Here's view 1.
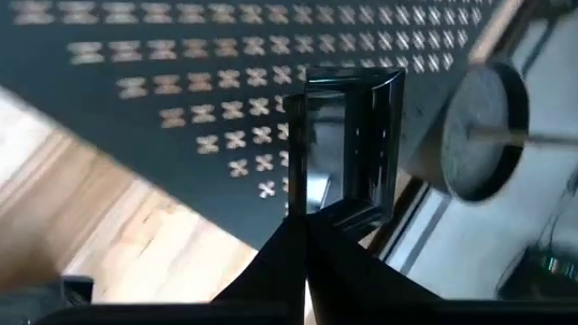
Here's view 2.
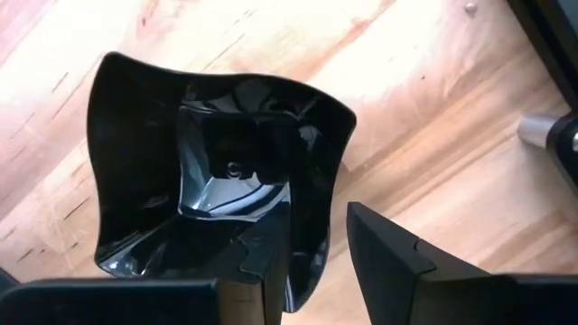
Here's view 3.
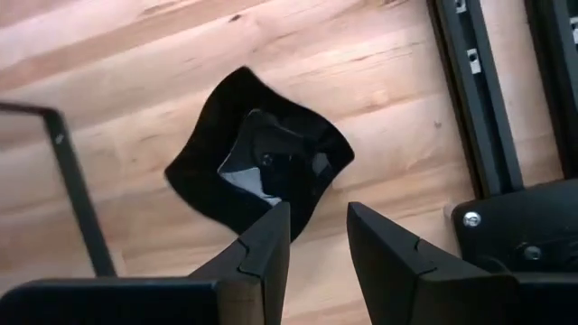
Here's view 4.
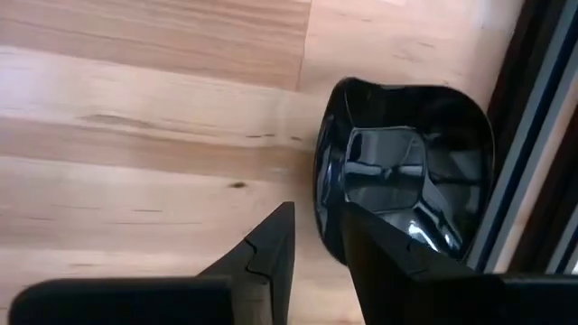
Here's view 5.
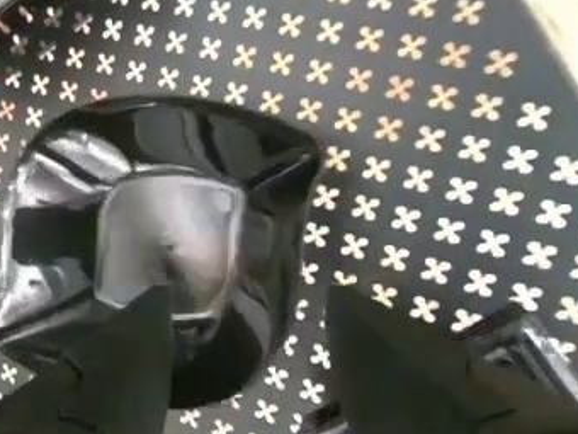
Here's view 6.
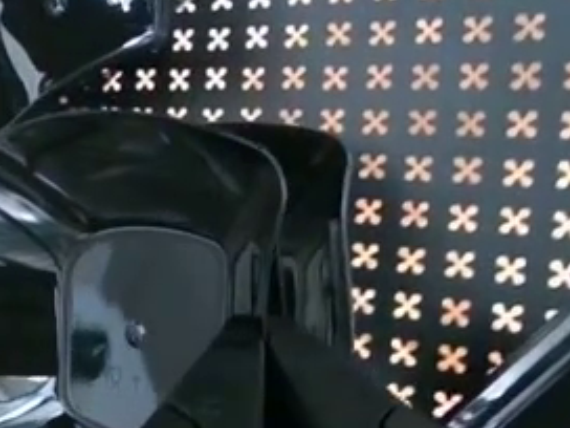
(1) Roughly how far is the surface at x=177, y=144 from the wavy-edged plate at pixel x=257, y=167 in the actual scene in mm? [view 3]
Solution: 62 millimeters
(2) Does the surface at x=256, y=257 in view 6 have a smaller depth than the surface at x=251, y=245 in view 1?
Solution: Yes
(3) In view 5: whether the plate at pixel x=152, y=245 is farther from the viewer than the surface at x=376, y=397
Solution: Yes
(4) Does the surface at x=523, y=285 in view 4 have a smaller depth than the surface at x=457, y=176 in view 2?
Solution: Yes
